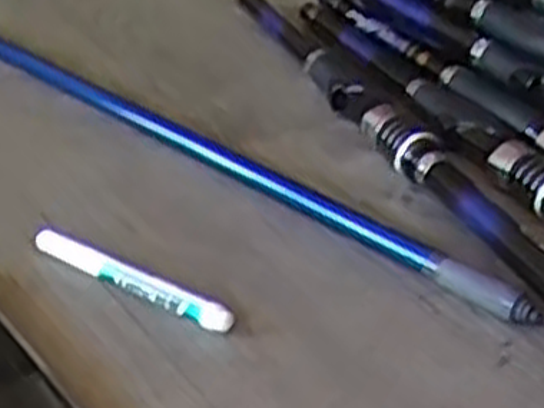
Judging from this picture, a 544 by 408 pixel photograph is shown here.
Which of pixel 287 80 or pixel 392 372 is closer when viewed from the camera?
pixel 392 372

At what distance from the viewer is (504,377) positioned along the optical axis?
0.445m

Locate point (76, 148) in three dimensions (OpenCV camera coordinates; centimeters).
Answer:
(-11.5, -3.3, 63.9)

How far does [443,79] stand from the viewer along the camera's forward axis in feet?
2.260

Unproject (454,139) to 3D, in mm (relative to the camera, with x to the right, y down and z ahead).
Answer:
(110, -39, 632)

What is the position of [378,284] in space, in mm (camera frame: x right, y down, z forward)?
(52, 39, 507)

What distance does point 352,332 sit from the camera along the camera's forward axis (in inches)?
18.70

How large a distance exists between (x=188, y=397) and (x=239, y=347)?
42mm

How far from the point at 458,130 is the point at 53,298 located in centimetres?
26.6

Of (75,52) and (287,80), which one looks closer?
(287,80)

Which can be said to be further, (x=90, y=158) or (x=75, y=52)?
(x=75, y=52)

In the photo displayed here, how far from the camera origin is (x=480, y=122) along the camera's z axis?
62.6 cm

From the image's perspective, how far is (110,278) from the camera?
502mm

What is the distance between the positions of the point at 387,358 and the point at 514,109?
0.770 feet

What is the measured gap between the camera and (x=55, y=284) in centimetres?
51.0

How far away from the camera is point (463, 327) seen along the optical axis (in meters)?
0.479

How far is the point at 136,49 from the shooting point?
0.784 metres

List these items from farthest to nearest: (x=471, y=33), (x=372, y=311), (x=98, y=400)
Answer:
1. (x=471, y=33)
2. (x=372, y=311)
3. (x=98, y=400)

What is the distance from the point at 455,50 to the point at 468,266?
0.764 feet

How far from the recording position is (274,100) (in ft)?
2.275

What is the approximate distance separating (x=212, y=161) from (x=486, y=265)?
17.9 cm

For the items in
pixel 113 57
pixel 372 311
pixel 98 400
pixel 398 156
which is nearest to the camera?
pixel 98 400

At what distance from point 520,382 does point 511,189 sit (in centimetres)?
16.4
